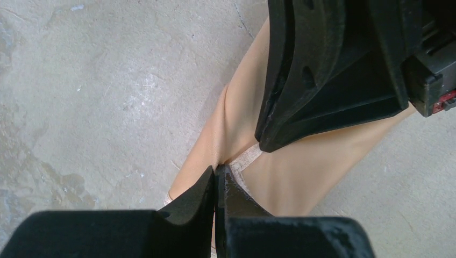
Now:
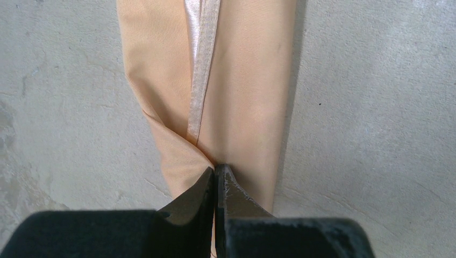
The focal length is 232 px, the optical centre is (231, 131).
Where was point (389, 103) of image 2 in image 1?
[407, 154]
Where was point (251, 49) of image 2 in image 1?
hidden
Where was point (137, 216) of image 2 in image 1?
on the gripper
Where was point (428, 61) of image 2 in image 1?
[442, 133]
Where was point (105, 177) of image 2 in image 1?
[123, 147]
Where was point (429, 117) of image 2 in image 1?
[427, 172]
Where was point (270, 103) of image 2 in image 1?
hidden
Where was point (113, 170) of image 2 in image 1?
[136, 142]
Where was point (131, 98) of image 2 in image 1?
[192, 78]
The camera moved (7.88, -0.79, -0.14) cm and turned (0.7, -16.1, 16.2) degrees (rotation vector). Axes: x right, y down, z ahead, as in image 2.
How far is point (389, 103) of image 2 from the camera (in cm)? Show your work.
Match in image 1: (407, 154)
Lens distortion: small
Corrected for the turn = (407, 154) rotated by (-0.7, 16.1, -16.2) degrees = (541, 87)
Parallax in x = 541 − 389 = 152 px
Pixels from centre = 541 − 231 = 310 px
Depth = (focal length × move right − pixels from centre × move ahead) ÷ parallax = (232 × 7.88 − 310 × (-0.14)) ÷ 152 = (1828.16 − (-43.4)) ÷ 152 = 1871.56 ÷ 152 = 12.3 cm
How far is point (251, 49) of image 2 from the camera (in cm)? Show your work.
Match in image 1: hidden, so can't triangulate
Depth ≈ 12.5 cm
